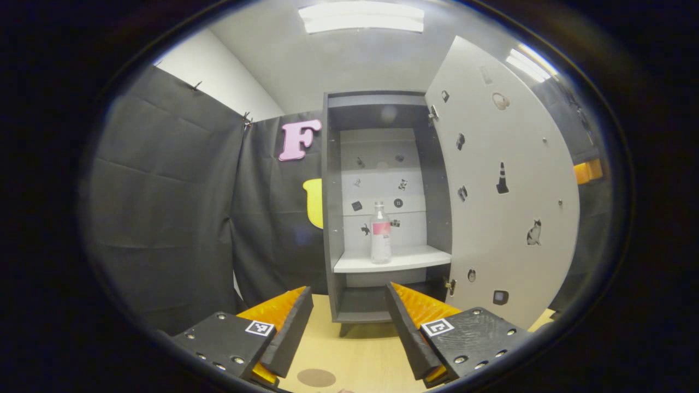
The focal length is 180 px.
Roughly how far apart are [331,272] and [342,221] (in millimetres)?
323

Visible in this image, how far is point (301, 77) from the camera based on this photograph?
185.4cm

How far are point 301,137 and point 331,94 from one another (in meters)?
0.66

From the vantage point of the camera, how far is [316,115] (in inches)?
47.22

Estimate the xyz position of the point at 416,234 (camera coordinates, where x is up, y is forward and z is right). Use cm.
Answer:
(-18.1, 72.4, 30.5)

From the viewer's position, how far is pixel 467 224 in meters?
0.36

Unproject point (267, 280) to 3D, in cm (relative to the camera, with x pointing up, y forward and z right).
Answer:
(-64.0, 99.2, -55.7)

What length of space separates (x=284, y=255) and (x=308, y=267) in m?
0.18

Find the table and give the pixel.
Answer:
[360,355]

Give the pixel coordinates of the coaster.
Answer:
[317,377]

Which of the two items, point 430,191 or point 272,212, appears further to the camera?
point 272,212

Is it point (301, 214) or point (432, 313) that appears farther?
point (301, 214)

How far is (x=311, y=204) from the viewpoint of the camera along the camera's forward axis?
102.5 cm

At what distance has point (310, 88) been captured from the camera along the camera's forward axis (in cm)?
213.4

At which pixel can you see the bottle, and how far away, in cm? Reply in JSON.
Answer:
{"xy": [380, 232], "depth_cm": 49.9}

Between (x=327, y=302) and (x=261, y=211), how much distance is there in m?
0.77

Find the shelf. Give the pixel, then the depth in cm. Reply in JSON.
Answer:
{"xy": [394, 261], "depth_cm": 52.4}

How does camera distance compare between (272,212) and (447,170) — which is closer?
(447,170)

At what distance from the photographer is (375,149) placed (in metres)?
0.81

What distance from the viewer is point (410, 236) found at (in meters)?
0.73

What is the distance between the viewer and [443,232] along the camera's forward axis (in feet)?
1.78

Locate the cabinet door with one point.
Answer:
[508,180]
